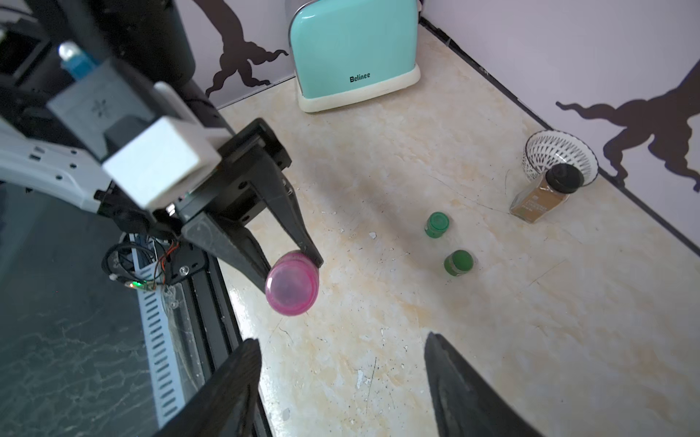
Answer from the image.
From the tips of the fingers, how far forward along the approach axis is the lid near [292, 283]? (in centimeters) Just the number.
5.6
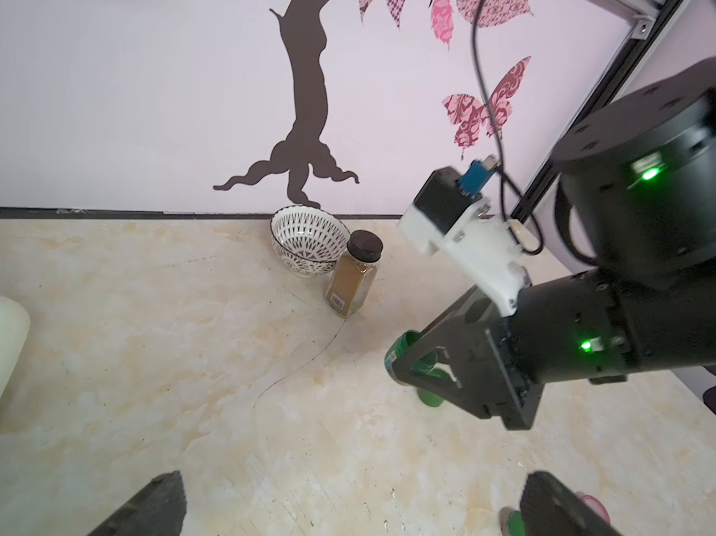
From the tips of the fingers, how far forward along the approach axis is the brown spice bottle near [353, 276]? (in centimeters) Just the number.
33.2
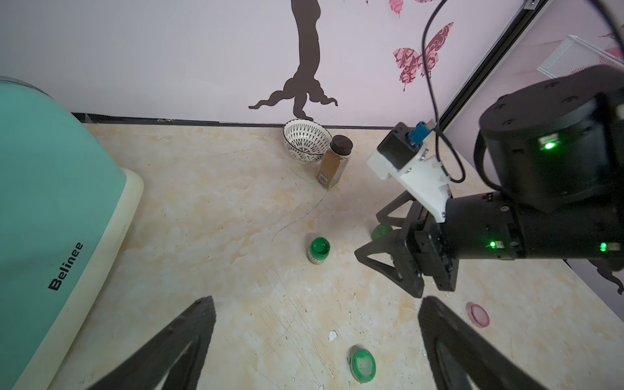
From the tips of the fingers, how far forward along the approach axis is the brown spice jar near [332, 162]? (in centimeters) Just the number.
33.9
